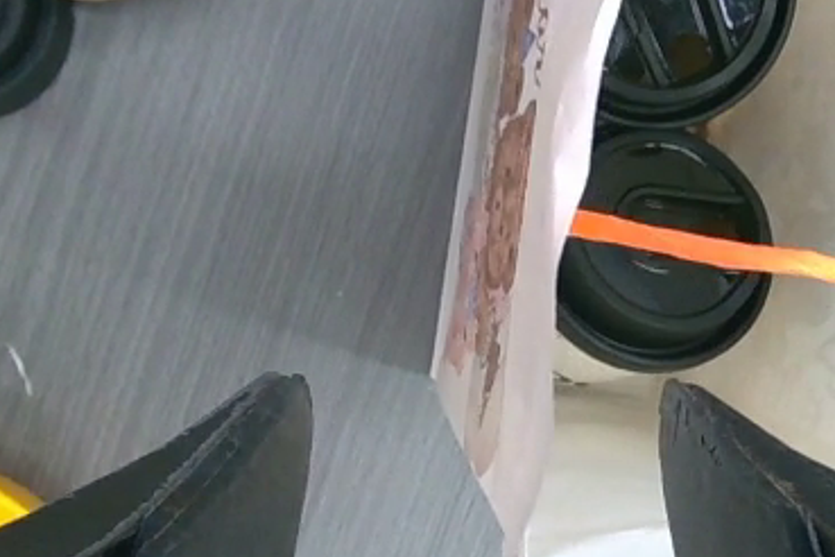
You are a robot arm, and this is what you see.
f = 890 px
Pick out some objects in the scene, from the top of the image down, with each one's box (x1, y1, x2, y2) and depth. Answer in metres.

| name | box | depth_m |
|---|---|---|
| black plastic cup lid | [557, 131, 772, 374] | 0.282 |
| white paper cup | [552, 333, 640, 385] | 0.414 |

